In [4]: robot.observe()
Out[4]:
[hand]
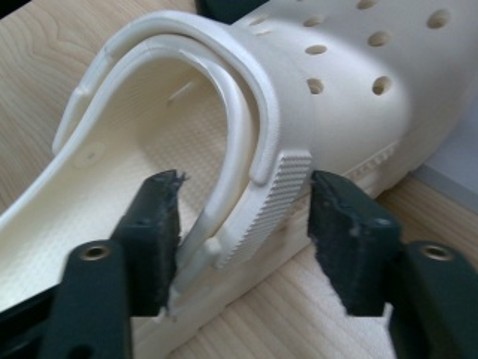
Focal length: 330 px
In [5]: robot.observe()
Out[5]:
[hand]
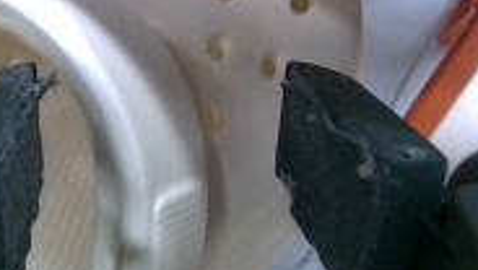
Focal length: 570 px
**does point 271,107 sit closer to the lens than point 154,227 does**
No.

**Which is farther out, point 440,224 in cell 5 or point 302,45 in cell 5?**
point 302,45 in cell 5

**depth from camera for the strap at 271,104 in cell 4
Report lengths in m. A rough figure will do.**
0.09

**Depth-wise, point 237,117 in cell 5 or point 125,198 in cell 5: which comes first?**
point 125,198 in cell 5

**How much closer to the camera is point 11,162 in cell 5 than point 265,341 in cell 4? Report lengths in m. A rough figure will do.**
0.07

